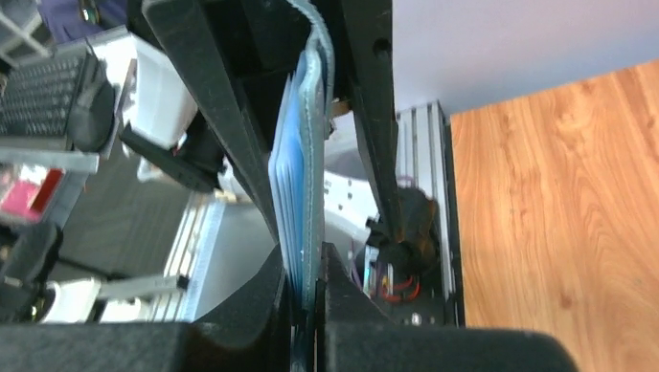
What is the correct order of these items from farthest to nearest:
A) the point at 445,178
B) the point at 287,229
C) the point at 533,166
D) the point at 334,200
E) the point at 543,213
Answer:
the point at 445,178
the point at 533,166
the point at 543,213
the point at 334,200
the point at 287,229

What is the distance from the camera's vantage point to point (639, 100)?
1.860ft

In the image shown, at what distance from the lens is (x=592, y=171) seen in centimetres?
54.3

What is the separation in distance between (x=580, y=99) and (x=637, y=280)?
0.29m

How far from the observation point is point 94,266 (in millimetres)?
2595

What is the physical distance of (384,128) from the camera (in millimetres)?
173

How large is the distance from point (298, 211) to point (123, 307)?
0.91 meters

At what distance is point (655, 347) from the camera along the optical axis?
40.9 cm

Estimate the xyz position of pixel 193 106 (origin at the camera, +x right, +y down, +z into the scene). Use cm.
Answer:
(-13.5, -7.9, 40.9)

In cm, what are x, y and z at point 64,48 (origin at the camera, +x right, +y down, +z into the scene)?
(-41.3, -21.5, 63.9)

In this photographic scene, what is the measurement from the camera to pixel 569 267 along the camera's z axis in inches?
19.27

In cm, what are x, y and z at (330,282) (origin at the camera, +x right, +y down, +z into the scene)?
(0.0, 2.4, 10.0)

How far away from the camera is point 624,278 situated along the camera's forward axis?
0.46m

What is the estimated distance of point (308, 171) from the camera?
0.09 metres

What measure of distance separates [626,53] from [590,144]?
17.9 centimetres

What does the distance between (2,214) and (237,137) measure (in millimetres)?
3671

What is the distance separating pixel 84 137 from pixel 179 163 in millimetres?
132

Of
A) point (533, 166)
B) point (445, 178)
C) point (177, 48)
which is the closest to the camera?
point (177, 48)

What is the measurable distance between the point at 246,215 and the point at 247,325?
2.547ft

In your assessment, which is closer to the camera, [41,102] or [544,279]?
[544,279]

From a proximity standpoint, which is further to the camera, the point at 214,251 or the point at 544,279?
the point at 214,251

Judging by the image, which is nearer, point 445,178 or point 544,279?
point 544,279

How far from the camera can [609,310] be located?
446mm
